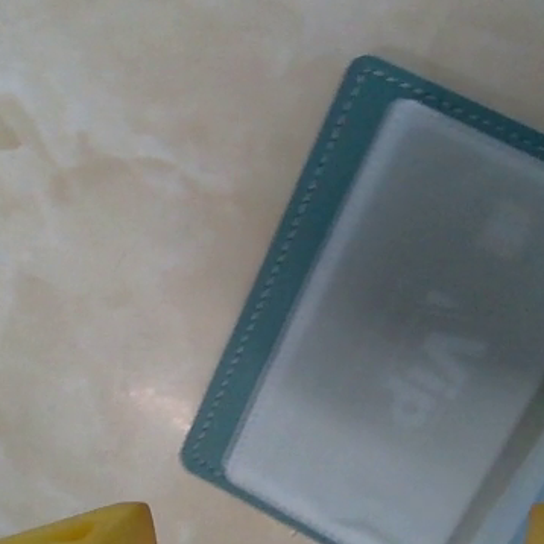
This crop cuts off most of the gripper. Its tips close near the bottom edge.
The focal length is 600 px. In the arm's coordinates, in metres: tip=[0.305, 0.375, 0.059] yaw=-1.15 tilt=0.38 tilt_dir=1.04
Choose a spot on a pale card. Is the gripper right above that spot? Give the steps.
Pale card: at (429, 377)
Where the gripper would land: (380, 443)
Offset right in the image ≈ 0.010 m
Offset up in the image ≈ 0.016 m
Image right, in the arm's axes = (cos(yaw), sin(yaw)) = (cos(-1.15), sin(-1.15)) = (0.408, -0.913)
Image up, in the arm's axes = (-sin(yaw), cos(yaw)) = (0.913, 0.408)
Move = offset right × image right + offset up × image up = 0.010 × (0.408, -0.913) + 0.016 × (0.913, 0.408) = (0.019, -0.003) m
Goal = tip + move = (0.305, 0.375) + (0.019, -0.003) = (0.324, 0.372) m
Distance to move = √(0.019² + (-0.003)²) = 0.019 m
Lined up (within 0.02 m)? 0.019 < 0.02, so yes
